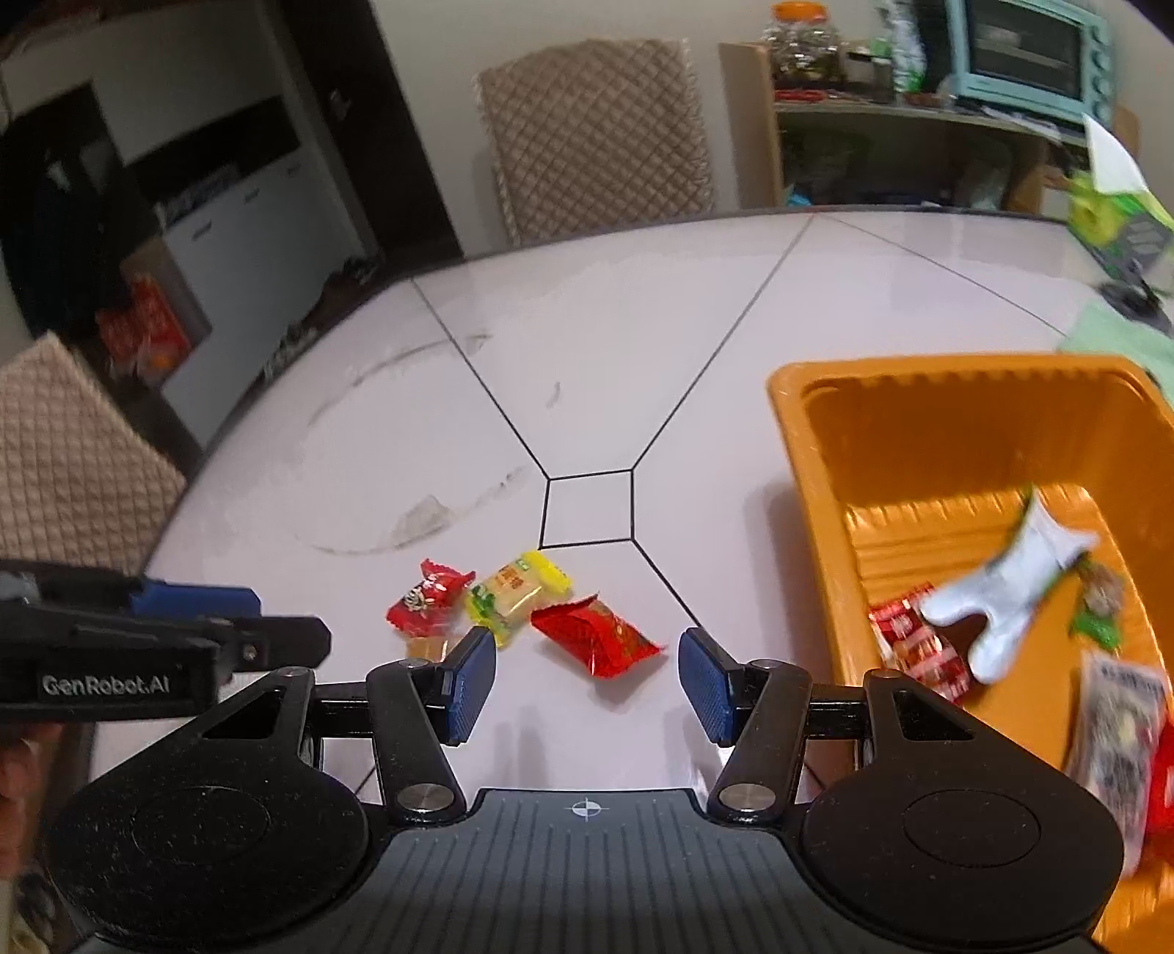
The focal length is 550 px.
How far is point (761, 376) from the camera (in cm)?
31.2
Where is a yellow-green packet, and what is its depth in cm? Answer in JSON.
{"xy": [517, 591], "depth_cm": 23.5}
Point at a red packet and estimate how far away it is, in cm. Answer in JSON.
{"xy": [591, 635], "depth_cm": 20.3}
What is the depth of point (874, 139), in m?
0.965
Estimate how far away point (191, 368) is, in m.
1.686
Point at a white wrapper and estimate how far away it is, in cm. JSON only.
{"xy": [1015, 587], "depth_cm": 16.1}
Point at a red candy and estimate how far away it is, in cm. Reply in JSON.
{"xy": [428, 595], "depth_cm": 23.6}
